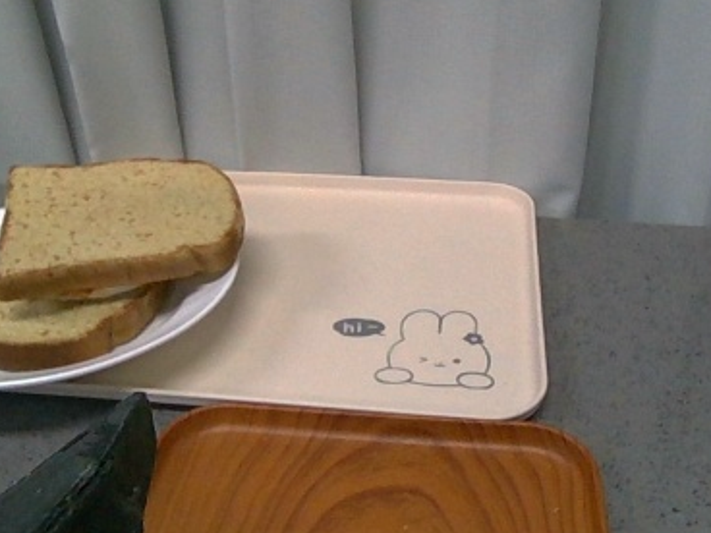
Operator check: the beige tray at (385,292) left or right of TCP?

left

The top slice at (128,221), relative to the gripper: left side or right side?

left

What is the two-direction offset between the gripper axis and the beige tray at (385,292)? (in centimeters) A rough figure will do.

1 cm left, then 23 cm down

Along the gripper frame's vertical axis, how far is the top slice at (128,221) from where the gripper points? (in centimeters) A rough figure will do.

15 cm down

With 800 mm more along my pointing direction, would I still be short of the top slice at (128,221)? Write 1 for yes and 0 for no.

0

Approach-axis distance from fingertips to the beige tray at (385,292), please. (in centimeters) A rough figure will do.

about 36 cm

